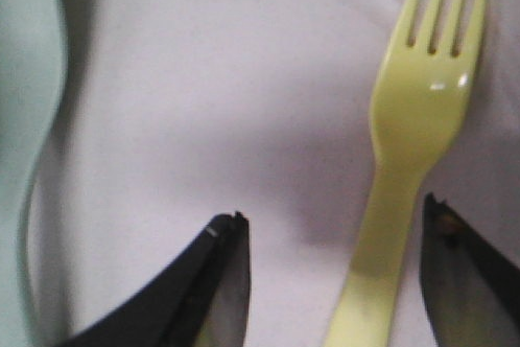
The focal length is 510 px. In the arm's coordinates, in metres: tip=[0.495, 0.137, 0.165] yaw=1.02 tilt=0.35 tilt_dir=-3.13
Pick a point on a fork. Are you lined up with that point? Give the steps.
Fork: pixel (415, 153)
Where the gripper would land: (358, 208)
Offset right in the image ≈ 0.017 m
Offset up in the image ≈ 0.016 m
Image right, in the arm's axes = (cos(yaw), sin(yaw)) = (cos(1.02), sin(1.02)) = (0.523, 0.852)
Image up, in the arm's axes = (-sin(yaw), cos(yaw)) = (-0.852, 0.523)
Move = offset right × image right + offset up × image up = 0.017 × (0.523, 0.852) + 0.016 × (-0.852, 0.523) = (-0.005, 0.023) m
Goal = tip + move = (0.495, 0.137) + (-0.005, 0.023) = (0.490, 0.160) m
Length of the move = √((-0.005)² + 0.023²) = 0.024 m
Lined up (within 0.02 m)? 0.024 ≥ 0.02, so no
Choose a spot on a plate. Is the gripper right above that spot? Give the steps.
Plate: pixel (233, 100)
Where the gripper would land: (358, 208)
Offset right in the image ≈ -0.038 m
Offset up in the image ≈ 0.032 m
Image right, in the arm's axes = (cos(yaw), sin(yaw)) = (cos(1.02), sin(1.02)) = (0.523, 0.852)
Image up, in the arm's axes = (-sin(yaw), cos(yaw)) = (-0.852, 0.523)
Move = offset right × image right + offset up × image up = -0.038 × (0.523, 0.852) + 0.032 × (-0.852, 0.523) = (-0.047, -0.016) m
Goal = tip + move = (0.495, 0.137) + (-0.047, -0.016) = (0.448, 0.121) m
Length of the move = √((-0.047)² + (-0.016)²) = 0.050 m
Lined up (within 0.02 m)? 0.050 ≥ 0.02, so no
